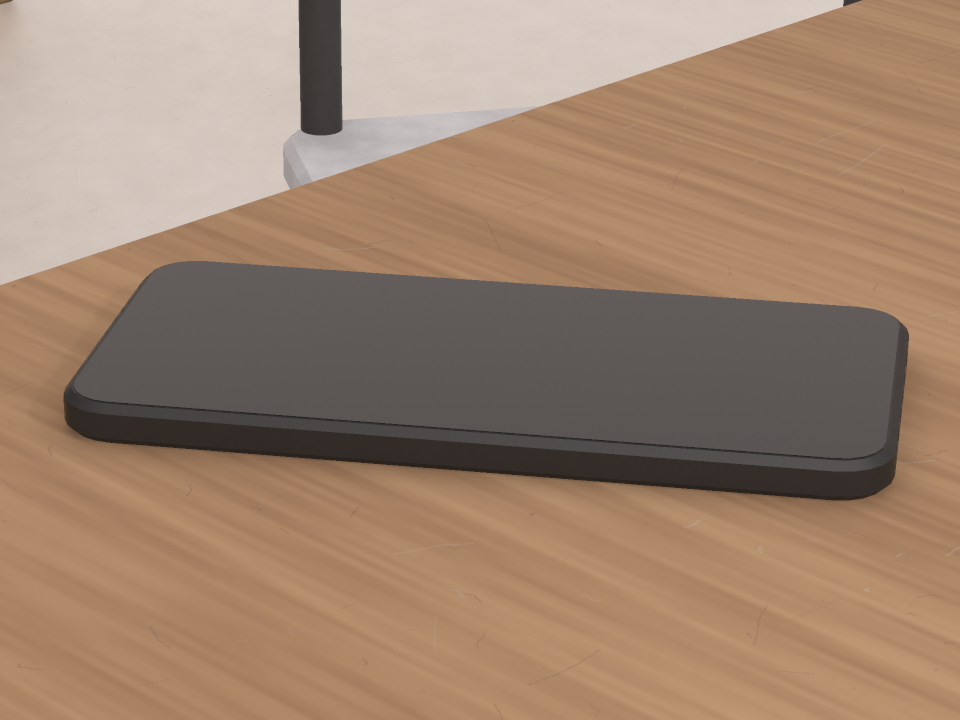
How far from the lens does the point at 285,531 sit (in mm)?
539

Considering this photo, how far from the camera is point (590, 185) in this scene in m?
0.700

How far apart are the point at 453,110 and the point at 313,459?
2.942m

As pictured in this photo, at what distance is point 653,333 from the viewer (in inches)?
23.62

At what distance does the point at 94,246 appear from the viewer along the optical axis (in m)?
3.099

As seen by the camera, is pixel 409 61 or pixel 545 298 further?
pixel 409 61

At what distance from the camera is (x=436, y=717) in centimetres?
48.0

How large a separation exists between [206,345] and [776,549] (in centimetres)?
12.6

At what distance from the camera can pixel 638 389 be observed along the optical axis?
0.575 m

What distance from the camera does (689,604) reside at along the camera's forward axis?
20.27 inches

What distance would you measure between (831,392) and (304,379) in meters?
0.099

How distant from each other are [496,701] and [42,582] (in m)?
0.087

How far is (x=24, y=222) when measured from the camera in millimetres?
3160

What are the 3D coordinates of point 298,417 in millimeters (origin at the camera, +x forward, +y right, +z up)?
(564, -33, -11)

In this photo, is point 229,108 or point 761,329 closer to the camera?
point 761,329

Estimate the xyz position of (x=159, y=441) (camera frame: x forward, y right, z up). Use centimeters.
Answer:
(56.8, -6.0, -1.5)
